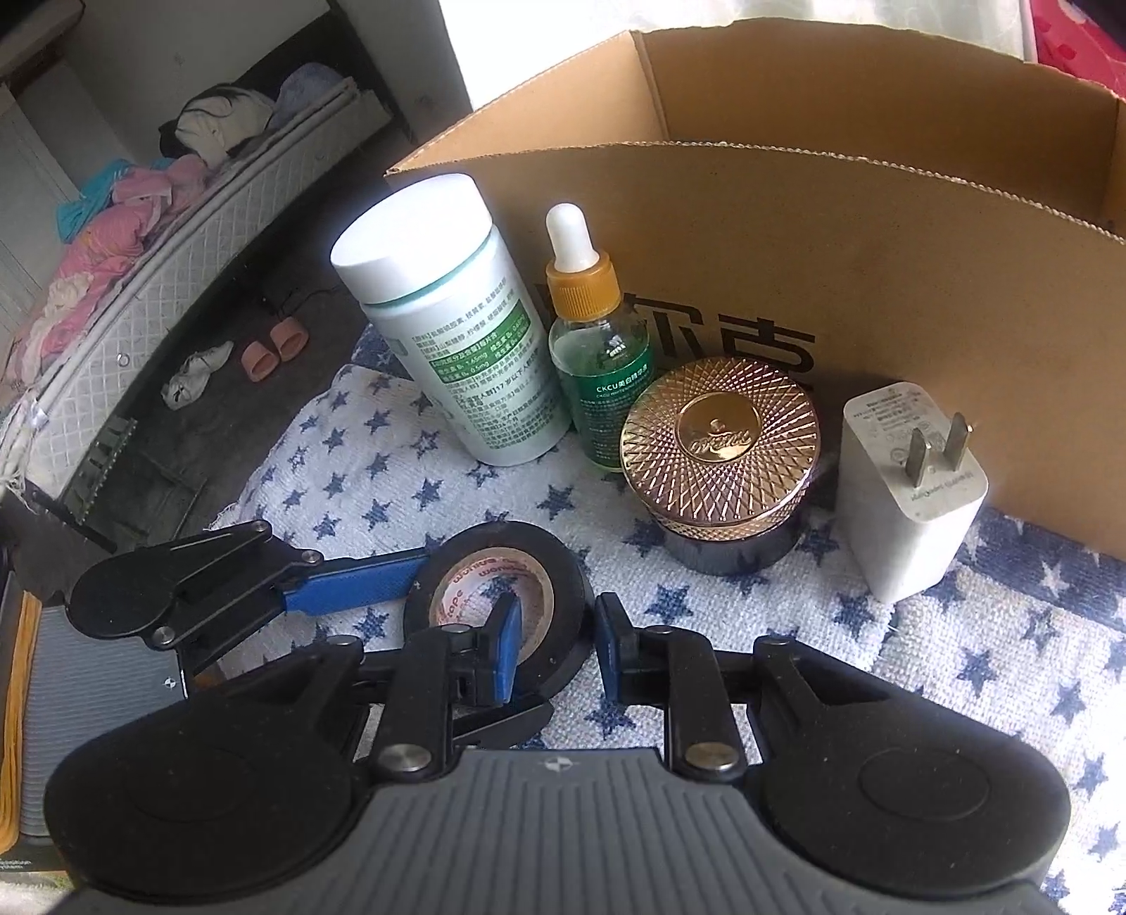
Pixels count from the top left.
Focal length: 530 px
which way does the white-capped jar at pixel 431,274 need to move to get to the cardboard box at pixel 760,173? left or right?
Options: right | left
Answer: right
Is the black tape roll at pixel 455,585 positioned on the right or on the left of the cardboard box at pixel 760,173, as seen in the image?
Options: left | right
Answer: left
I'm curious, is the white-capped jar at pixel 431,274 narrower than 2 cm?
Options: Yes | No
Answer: No
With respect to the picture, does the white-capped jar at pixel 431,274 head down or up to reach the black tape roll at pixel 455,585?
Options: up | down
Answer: down
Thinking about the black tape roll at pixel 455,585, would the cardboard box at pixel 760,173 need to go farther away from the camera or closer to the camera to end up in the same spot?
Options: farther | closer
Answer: farther
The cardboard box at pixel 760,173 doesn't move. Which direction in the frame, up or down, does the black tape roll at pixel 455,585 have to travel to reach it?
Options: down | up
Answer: up
